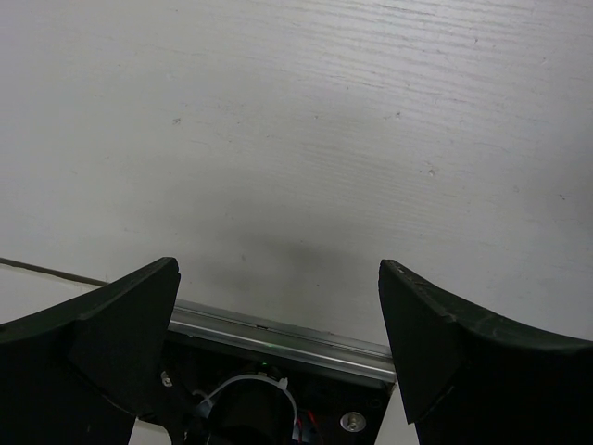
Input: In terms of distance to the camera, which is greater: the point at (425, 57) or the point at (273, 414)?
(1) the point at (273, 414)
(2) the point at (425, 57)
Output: (1)
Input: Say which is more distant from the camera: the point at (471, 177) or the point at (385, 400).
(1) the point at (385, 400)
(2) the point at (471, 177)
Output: (1)
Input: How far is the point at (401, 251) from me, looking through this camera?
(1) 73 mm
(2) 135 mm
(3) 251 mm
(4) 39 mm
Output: (3)
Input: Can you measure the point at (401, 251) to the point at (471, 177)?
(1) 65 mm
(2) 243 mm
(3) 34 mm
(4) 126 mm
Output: (1)
